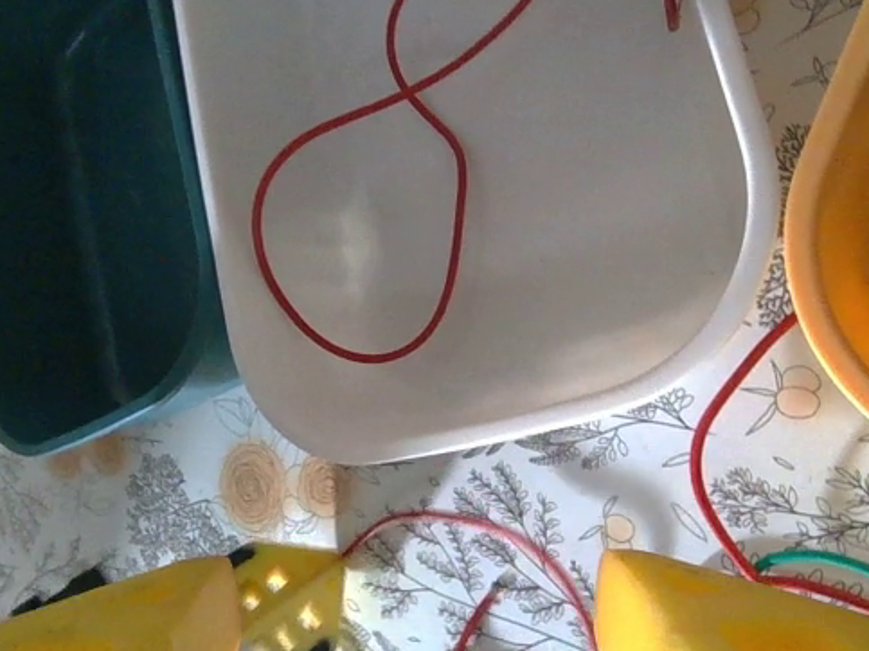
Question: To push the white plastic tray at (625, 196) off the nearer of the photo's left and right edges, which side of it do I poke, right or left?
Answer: left

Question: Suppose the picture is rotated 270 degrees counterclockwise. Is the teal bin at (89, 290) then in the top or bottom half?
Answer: top

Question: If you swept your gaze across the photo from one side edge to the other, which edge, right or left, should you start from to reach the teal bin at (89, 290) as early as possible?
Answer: left

